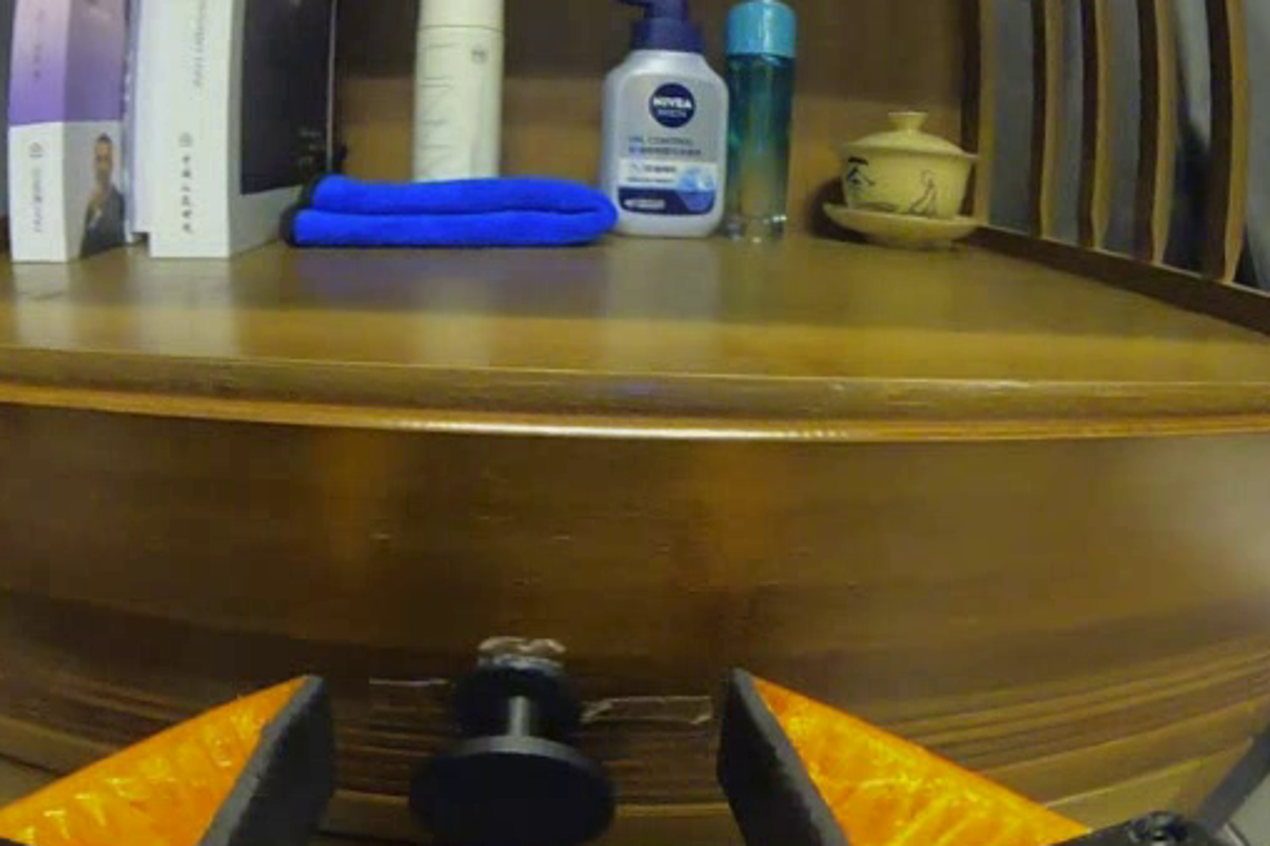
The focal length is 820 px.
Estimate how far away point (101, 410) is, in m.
0.144
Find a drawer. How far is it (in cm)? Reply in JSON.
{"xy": [530, 565], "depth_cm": 15.2}
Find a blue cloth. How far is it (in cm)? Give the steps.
Pixel: (450, 200)
Edges: (295, 213), (615, 213)
Size in pixels = 615 - 295 = 320 px
Real size ≈ 13.3 cm
Depth = focal length · real size / size in pixels = 820 · 13.3 / 320 = 34.1 cm
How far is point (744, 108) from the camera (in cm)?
38.0
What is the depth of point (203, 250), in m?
0.292
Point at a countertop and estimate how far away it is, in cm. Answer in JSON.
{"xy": [580, 320], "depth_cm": 19.4}
